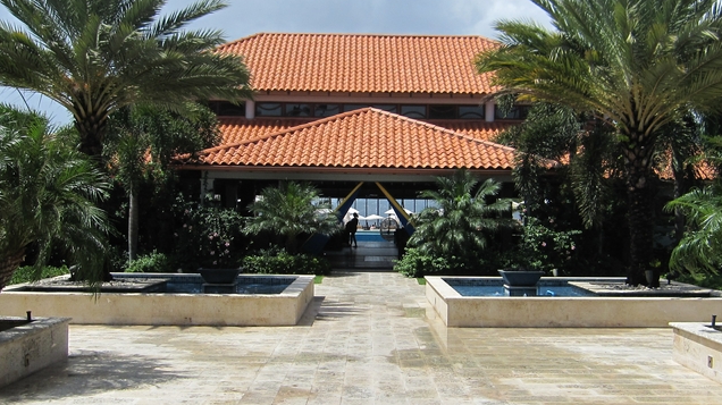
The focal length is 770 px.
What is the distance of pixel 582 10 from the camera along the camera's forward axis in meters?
15.1

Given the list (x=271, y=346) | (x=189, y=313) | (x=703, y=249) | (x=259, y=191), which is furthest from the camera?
(x=259, y=191)

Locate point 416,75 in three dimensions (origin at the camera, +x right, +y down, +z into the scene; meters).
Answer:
(2.06, -4.73, 28.81)

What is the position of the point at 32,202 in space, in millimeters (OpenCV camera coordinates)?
(-3449, 4, 8234)

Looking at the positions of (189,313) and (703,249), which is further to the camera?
(189,313)

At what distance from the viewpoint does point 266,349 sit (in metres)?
10.3

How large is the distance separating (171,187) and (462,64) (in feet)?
44.6

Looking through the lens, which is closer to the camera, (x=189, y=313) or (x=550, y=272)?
(x=189, y=313)

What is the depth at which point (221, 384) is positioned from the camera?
819 centimetres

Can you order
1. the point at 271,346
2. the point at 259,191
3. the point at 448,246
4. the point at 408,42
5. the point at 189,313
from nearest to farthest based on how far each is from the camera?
the point at 271,346
the point at 189,313
the point at 448,246
the point at 259,191
the point at 408,42

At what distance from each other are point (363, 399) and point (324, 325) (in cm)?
521

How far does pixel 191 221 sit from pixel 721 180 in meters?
14.5

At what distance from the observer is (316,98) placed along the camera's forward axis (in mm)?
27502

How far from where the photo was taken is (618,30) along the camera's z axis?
13700mm

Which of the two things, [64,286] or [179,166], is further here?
[179,166]

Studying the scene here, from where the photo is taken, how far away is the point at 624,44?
13.5 metres

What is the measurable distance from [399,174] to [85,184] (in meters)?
13.3

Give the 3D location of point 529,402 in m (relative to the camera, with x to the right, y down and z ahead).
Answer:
(1.65, 1.96, 7.43)

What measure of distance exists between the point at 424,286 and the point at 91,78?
871 cm

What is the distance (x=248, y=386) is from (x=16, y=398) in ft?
7.28

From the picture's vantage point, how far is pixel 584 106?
15466 mm

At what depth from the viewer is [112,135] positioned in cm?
1948

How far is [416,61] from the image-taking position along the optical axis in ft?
99.3
